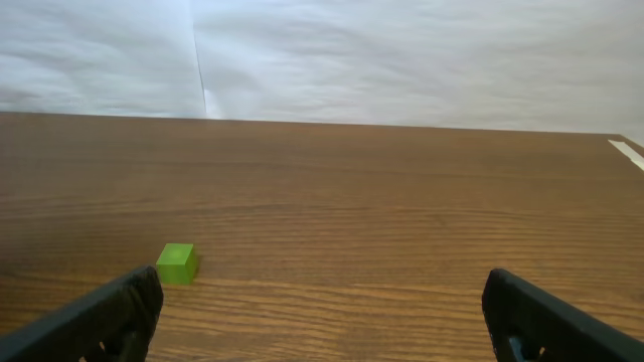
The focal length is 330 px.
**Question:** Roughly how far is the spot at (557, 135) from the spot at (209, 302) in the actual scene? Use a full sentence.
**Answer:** As the crow flies, the spot at (557, 135) to the spot at (209, 302) is 66.0 cm.

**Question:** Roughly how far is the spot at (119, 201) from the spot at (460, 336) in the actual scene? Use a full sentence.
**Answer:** As the crow flies, the spot at (119, 201) to the spot at (460, 336) is 40.7 cm.

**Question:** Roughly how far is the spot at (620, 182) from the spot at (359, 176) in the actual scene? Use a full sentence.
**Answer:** As the crow flies, the spot at (620, 182) to the spot at (359, 176) is 38.2 cm.

